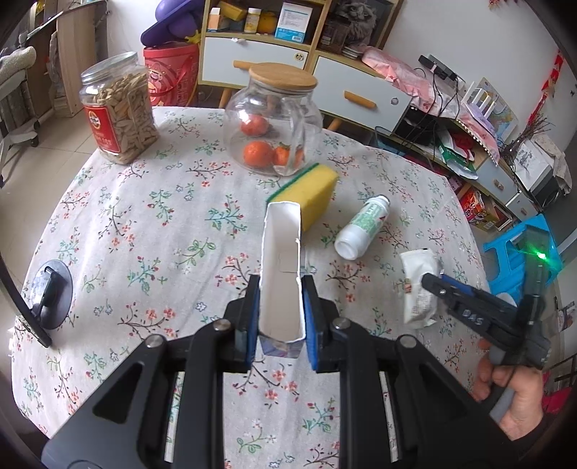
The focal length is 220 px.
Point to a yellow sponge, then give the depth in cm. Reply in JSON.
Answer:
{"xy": [307, 194], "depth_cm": 20.1}

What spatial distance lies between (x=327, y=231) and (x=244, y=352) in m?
0.21

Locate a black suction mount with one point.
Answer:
(50,292)

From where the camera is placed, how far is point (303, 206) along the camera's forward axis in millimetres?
196

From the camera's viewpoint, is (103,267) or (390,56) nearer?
(103,267)

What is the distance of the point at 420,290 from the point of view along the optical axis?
21.1cm

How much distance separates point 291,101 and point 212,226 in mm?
162

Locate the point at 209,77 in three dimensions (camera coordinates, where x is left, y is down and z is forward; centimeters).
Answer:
(25.7, -54.7, 64.8)

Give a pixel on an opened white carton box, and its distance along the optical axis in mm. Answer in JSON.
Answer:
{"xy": [280, 260], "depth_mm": 119}

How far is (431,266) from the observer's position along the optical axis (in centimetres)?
20.8

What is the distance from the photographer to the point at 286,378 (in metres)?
0.16

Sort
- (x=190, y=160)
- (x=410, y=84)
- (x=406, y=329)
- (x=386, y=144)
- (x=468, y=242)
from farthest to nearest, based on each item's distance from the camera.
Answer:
(x=386, y=144), (x=410, y=84), (x=468, y=242), (x=190, y=160), (x=406, y=329)

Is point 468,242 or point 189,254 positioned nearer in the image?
point 189,254

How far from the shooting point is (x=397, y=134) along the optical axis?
737 mm

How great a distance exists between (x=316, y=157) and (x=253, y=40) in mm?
561

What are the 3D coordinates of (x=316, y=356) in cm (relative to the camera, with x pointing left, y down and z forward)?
(-1.2, 4.3, 6.4)

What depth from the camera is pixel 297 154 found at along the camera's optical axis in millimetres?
214

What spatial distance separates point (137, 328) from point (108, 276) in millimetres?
64

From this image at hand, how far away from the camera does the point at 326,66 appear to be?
1.879 feet

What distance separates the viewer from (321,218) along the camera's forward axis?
268mm
